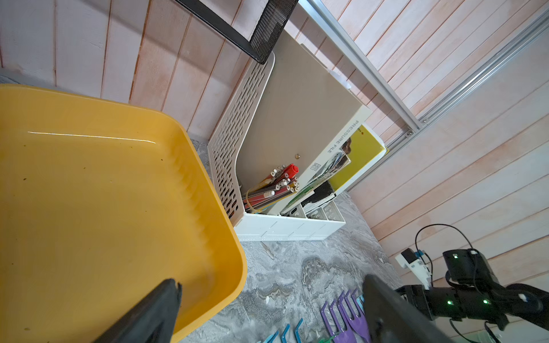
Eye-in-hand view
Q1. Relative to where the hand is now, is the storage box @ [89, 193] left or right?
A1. left

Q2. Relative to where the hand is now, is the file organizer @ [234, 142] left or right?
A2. left

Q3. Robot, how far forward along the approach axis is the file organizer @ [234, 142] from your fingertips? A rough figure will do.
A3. 13 in

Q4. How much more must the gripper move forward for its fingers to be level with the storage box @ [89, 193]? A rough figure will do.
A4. 7 in

